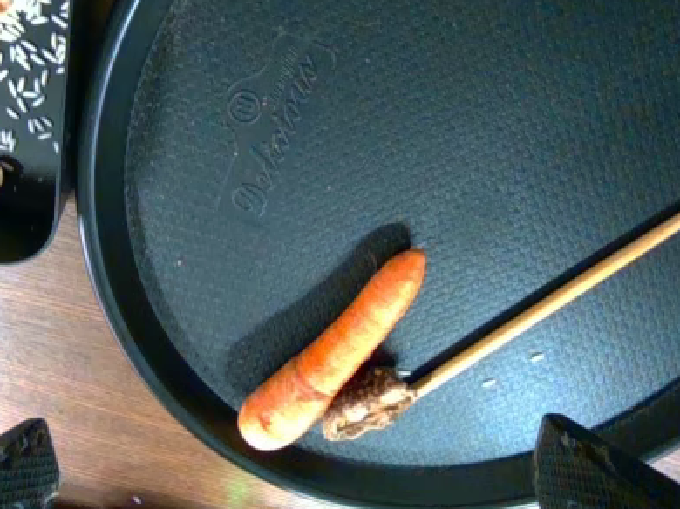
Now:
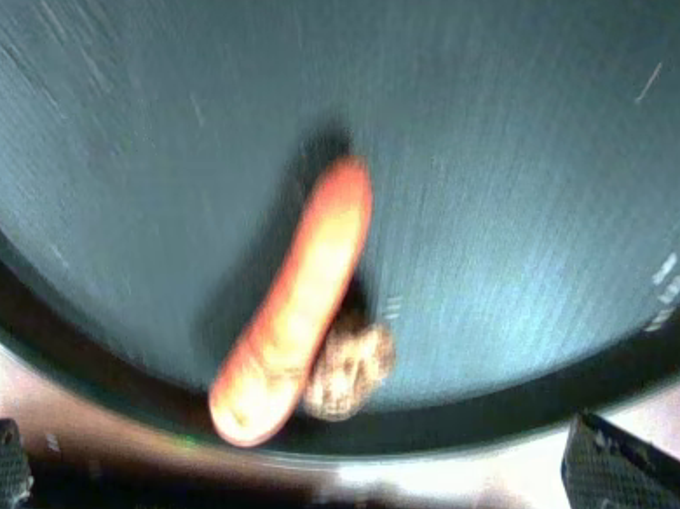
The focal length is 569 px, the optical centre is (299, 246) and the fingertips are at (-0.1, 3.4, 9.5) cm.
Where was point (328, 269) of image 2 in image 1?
[381, 325]
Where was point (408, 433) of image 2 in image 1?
[411, 492]
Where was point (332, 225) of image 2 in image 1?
[388, 291]
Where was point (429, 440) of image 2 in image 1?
[428, 501]
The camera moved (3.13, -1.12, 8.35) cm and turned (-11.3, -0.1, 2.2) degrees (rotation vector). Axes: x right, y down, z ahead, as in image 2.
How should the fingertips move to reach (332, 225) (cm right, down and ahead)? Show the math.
In image 1: (388, 291)
Lens distortion: small
Without the rotation = (388, 291) rotated by (11.3, 0.1, -2.2) degrees = (389, 175)
Shift in x = 389 - 332 = 57 px
Pixels from centre = 389 - 299 = 90 px
Depth = (focal length · move right - pixels from centre · move ahead) / shift = (569 · 3.13 - 90 · 8.35) / 57 = (1780.97 - 751.5) / 57 = 1029.47 / 57 = 18.1 cm
Right of the camera = (x - centre x) · depth / focal length = (332 - 299) · 18.1 / 569 = 1.0 cm
Down from the camera = (y - centre y) · depth / focal length = (225 - 246) · 18.1 / 569 = -0.7 cm
From the fingertips = (right, down, depth) - fingertips = (1.0, -0.7, 18.1) - (-0.1, 3.4, 9.5) = (1.1, -4.1, 8.6) cm
Is that point where the fingertips would close? no
